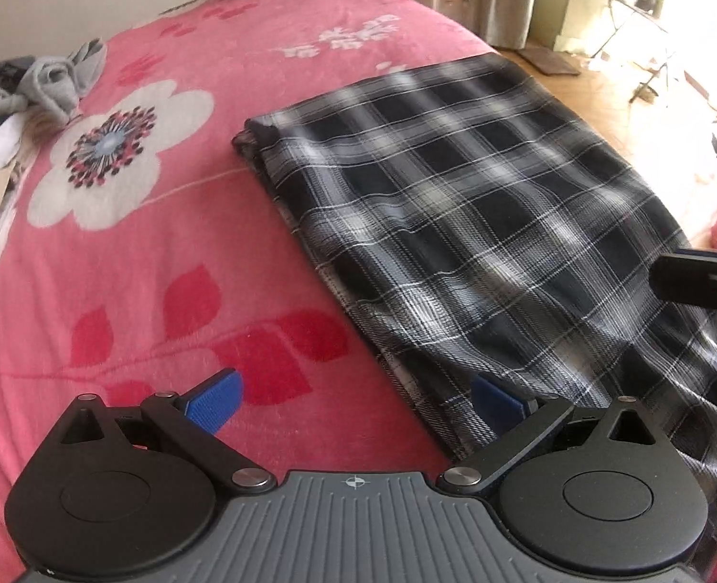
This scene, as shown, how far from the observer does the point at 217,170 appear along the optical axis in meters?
0.246

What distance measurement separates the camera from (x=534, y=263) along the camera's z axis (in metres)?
0.182

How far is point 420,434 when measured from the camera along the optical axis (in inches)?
6.19

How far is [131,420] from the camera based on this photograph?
2.99 inches

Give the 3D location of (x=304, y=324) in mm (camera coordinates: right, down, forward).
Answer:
(-29, 17, 188)

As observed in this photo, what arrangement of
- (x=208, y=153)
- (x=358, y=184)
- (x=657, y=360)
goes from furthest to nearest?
(x=208, y=153), (x=358, y=184), (x=657, y=360)

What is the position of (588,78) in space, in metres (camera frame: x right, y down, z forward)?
(1.043, -0.953, 1.155)

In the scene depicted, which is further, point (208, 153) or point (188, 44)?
point (188, 44)

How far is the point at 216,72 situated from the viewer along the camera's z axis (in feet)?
1.056

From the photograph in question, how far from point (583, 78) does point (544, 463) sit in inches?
69.46

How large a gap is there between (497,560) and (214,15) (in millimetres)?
715

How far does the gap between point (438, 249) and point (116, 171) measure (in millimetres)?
286

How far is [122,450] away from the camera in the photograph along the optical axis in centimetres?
5.8

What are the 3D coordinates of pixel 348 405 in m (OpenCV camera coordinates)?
(-0.005, 0.055, 0.167)

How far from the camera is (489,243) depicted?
0.621 ft

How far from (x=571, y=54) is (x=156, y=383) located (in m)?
1.997

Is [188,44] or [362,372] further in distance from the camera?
[188,44]

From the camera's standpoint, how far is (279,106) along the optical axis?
0.275 metres

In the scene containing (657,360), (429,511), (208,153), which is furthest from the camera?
(208,153)

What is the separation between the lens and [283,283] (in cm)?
20.0

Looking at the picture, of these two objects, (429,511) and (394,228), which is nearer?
(429,511)

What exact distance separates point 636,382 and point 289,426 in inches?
7.15

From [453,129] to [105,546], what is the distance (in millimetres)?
276
